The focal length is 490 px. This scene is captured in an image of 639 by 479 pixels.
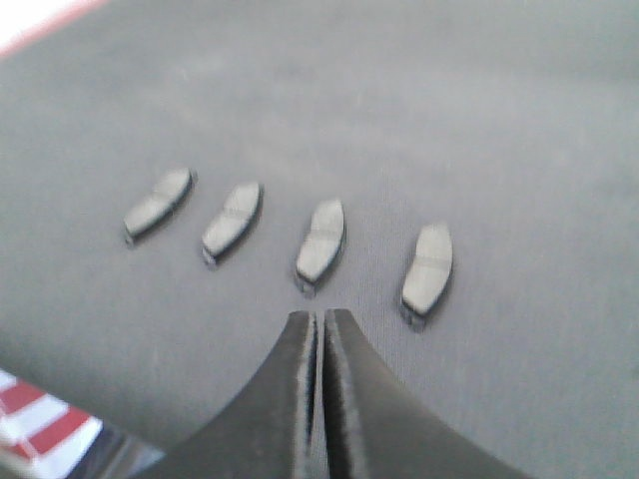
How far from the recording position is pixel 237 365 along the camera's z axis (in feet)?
1.298

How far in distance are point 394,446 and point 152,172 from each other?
0.570 metres

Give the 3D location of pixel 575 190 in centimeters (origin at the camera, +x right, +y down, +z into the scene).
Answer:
(26.5, -3.4, 50.9)

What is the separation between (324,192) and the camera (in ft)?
1.761

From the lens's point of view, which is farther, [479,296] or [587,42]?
[587,42]

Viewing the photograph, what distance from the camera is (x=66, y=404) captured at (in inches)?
15.77

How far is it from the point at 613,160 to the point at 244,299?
42.2cm

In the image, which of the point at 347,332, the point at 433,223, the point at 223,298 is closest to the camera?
the point at 347,332

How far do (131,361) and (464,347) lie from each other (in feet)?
0.887

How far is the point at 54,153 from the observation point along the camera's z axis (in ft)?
2.078

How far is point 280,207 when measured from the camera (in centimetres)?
52.6

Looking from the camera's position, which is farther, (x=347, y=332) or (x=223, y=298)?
(x=223, y=298)

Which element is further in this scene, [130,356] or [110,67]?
[110,67]

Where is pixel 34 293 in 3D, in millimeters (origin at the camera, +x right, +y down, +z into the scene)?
(-267, 67, 468)

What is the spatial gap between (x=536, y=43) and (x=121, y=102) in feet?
2.040

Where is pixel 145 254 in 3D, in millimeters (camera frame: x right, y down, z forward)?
(-172, 32, 492)

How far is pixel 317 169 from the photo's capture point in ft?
1.862

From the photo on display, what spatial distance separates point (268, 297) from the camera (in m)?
0.440

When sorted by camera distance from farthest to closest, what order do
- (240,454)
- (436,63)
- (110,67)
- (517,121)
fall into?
(110,67)
(436,63)
(517,121)
(240,454)

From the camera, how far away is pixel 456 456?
63mm

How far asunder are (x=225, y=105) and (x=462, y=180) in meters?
0.344

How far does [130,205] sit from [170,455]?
524mm

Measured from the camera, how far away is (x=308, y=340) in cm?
10.1
